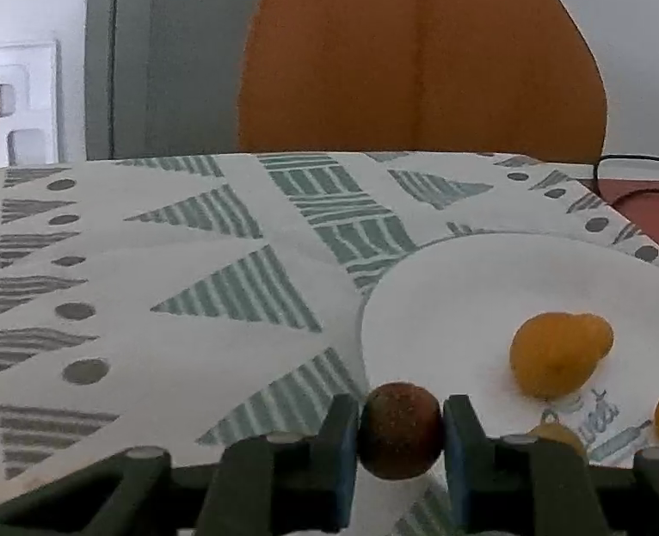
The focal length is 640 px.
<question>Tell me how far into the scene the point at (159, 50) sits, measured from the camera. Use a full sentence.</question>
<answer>The point at (159, 50) is at a depth of 150.0 cm.</answer>
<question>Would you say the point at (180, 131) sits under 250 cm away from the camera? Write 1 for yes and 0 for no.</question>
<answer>1</answer>
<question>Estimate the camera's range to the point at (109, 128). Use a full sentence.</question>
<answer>The scene depth at the point at (109, 128) is 155.9 cm.</answer>
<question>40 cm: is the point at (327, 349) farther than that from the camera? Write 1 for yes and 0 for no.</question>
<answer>0</answer>
